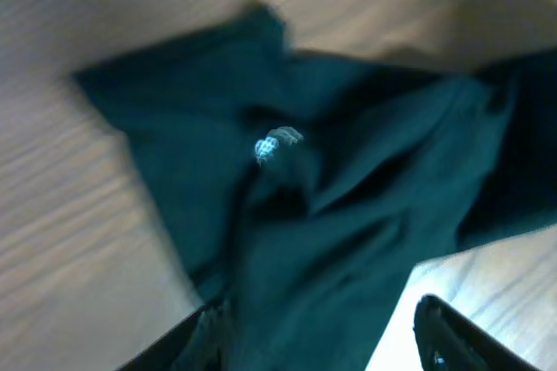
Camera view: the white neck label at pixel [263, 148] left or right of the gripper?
Left, as far as I can tell.
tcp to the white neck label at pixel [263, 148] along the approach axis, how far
About 168 millimeters.
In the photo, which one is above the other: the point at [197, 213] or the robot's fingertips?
In the photo, the point at [197, 213] is above the robot's fingertips.
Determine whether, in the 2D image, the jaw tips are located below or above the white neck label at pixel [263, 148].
In the 2D image, the jaw tips are below the white neck label at pixel [263, 148].
